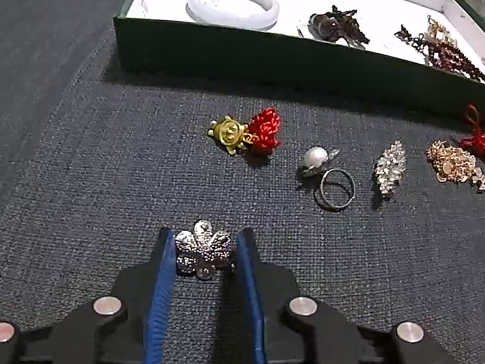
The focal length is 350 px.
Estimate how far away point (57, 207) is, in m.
0.134
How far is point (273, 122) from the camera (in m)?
0.156
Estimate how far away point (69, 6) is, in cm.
24.1
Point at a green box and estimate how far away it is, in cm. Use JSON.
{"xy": [168, 46], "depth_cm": 17.7}
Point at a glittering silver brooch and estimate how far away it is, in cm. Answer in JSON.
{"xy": [202, 249], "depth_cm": 12.5}
